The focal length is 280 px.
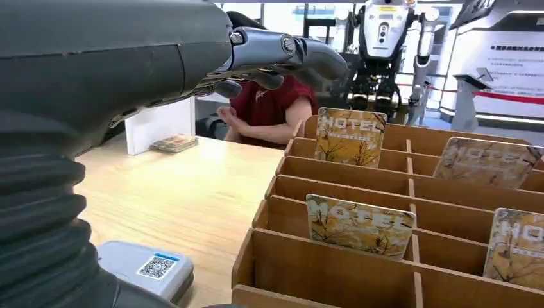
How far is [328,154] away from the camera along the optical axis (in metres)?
0.236

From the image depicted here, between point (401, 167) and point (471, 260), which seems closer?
point (471, 260)

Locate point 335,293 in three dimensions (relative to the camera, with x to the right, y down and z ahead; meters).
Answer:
(0.037, 0.086, 0.171)

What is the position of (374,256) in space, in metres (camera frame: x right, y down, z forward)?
(0.056, 0.058, 0.155)

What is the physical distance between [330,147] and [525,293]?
14.6 cm

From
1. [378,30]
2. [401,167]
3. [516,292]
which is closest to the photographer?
[516,292]

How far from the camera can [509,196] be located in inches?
7.42

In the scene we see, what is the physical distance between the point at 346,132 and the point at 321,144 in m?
0.024

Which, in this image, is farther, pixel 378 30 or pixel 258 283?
pixel 378 30

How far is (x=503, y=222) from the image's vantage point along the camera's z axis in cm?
15.1

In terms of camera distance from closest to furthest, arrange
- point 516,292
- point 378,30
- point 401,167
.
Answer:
point 516,292
point 401,167
point 378,30

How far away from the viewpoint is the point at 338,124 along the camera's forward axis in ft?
0.733

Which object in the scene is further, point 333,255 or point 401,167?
point 401,167

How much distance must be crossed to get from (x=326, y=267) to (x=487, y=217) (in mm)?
109

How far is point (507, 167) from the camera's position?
18.0cm

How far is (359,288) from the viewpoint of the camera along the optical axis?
16.5 centimetres

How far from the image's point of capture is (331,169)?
0.724 ft

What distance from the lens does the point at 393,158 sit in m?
0.226

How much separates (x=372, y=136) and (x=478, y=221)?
91 millimetres

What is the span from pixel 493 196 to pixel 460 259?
6.0 centimetres

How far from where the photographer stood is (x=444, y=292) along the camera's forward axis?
0.492 ft

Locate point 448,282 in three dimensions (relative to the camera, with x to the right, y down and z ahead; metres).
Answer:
(0.093, 0.069, 0.148)
